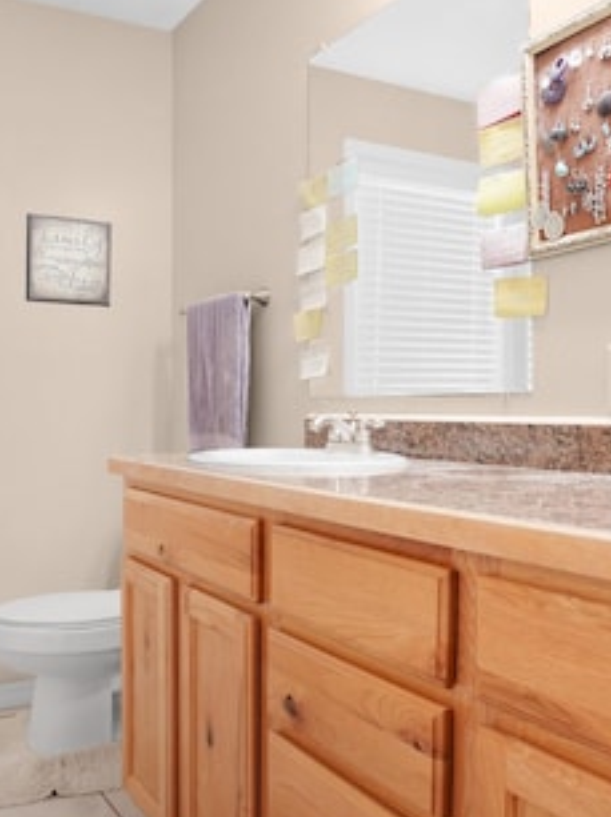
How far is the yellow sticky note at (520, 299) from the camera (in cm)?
154.5
